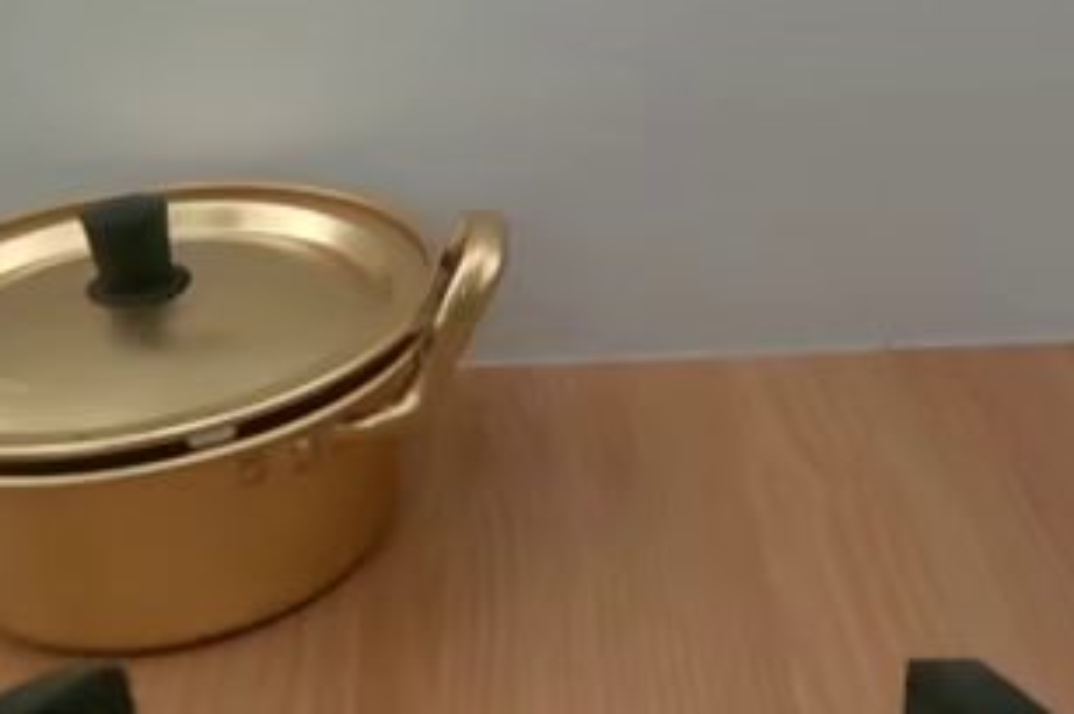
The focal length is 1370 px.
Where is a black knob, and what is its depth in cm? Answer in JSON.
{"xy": [127, 229], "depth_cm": 36.0}
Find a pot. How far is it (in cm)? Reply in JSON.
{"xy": [141, 404], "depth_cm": 32.4}
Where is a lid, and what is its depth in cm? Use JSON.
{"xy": [148, 316], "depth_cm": 36.7}
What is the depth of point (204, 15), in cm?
43.1
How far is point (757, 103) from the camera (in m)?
0.458
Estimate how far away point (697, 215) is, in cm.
47.6
